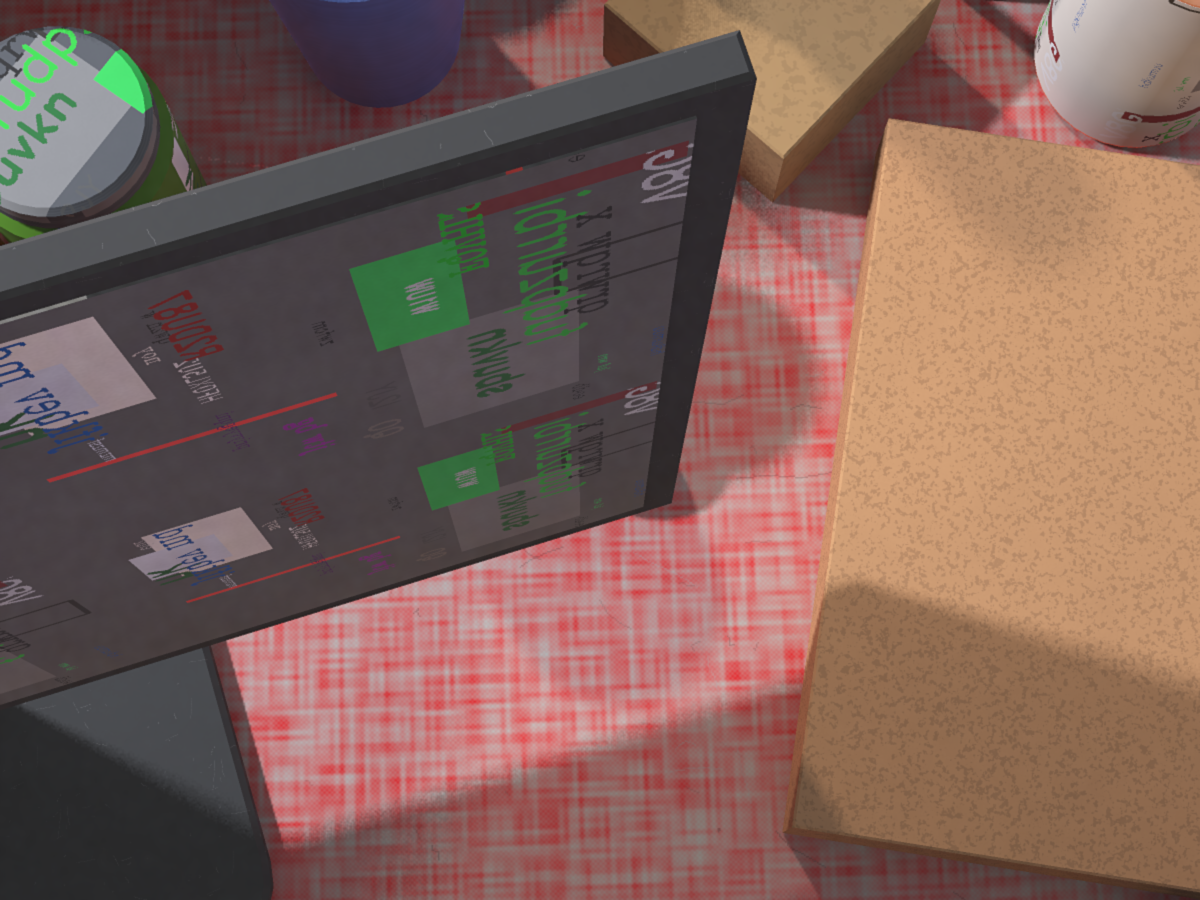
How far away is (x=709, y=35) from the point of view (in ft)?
2.37

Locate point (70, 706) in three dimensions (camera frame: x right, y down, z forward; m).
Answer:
(-0.169, 0.082, 0.708)

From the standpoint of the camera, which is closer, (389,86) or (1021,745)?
(1021,745)

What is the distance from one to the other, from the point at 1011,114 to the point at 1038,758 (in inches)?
8.94

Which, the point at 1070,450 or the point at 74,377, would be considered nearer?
the point at 74,377

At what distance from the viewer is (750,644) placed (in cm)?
72.4

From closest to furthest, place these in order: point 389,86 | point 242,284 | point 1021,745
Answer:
point 242,284 → point 1021,745 → point 389,86

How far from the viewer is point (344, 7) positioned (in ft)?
2.15

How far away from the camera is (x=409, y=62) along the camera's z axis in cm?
72.1

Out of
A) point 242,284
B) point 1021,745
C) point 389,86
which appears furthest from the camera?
point 389,86

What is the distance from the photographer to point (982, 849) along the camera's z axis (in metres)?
0.68

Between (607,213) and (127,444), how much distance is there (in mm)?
104

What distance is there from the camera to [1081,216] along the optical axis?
72.0 cm

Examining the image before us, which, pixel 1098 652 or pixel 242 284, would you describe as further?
pixel 1098 652

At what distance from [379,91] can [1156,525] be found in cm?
29.2

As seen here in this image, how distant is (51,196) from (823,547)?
0.877 ft

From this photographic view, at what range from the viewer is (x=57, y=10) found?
77.1 cm

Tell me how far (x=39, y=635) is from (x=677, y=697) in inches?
9.66

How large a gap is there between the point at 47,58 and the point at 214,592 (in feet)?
0.62

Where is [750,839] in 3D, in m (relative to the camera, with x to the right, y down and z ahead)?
(0.048, 0.125, 0.710)

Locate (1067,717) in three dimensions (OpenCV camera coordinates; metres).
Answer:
(0.145, 0.083, 0.684)

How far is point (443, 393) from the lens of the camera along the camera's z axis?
43.9 cm

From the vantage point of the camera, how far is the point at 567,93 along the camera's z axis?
0.32 m
